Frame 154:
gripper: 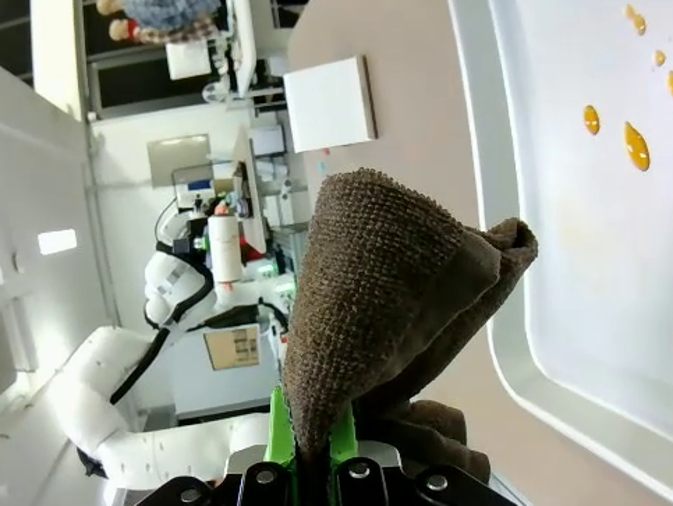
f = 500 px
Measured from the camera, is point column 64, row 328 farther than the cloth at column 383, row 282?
yes
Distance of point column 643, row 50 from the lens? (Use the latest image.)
8.3 inches
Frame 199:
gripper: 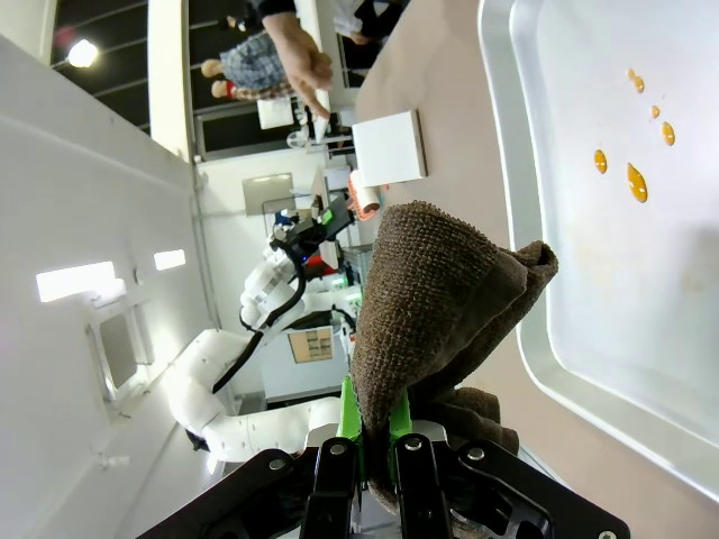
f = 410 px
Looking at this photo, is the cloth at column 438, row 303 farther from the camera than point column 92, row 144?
no
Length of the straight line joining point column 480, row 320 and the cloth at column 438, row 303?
0.7 inches
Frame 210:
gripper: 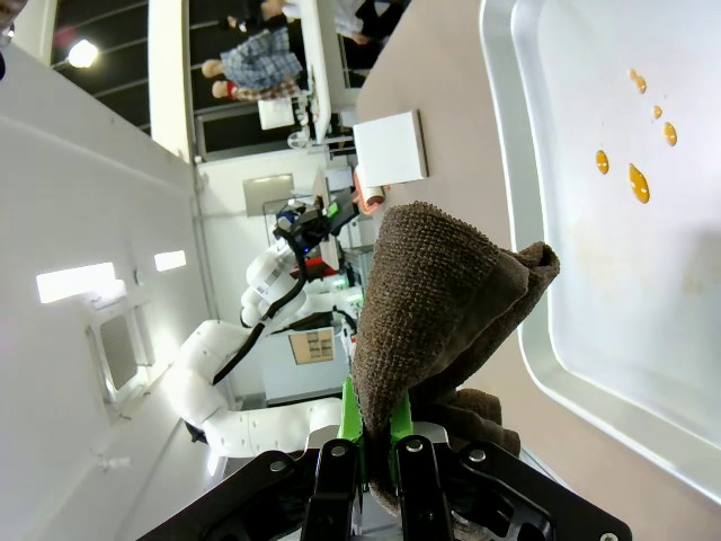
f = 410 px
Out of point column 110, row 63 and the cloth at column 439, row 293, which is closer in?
the cloth at column 439, row 293
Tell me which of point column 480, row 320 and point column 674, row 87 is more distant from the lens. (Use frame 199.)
point column 674, row 87
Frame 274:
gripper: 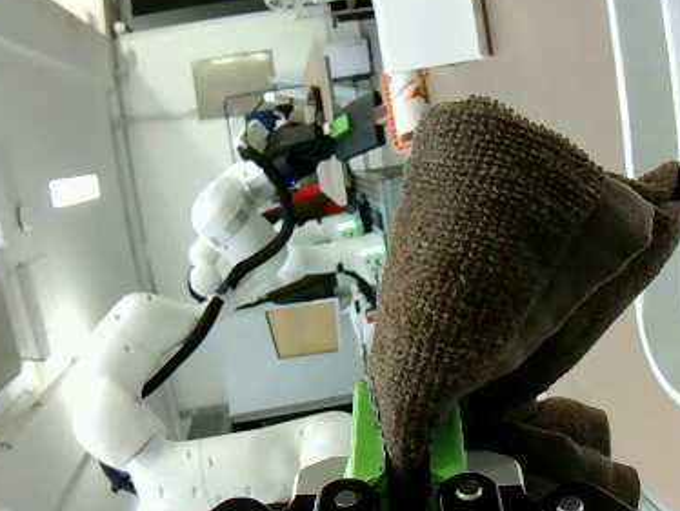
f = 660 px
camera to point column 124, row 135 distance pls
227.3 inches
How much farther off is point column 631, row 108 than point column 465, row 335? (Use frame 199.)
3.2 inches
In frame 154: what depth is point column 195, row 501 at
3.8 inches
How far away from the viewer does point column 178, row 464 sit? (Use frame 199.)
128.0 inches
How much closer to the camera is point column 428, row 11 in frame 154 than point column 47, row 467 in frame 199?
42.7 inches
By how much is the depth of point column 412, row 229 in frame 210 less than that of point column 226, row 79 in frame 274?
222.3 inches
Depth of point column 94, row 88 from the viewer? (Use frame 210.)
175.9 inches
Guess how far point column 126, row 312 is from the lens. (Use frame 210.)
119.0 inches
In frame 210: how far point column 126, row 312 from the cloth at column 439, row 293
138.5 inches
